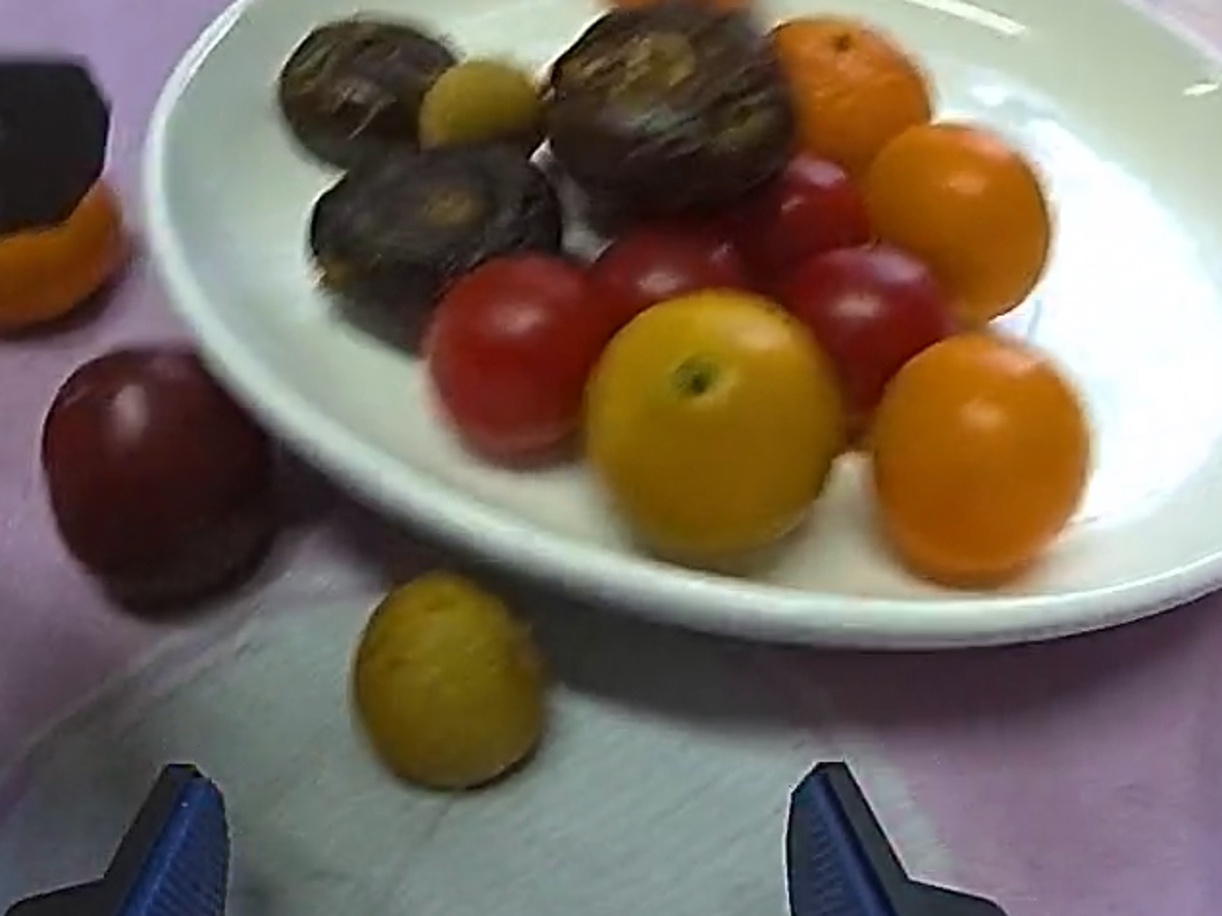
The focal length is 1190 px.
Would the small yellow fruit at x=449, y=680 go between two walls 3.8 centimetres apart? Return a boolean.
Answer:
True
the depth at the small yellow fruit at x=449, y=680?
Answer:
15.4 centimetres.
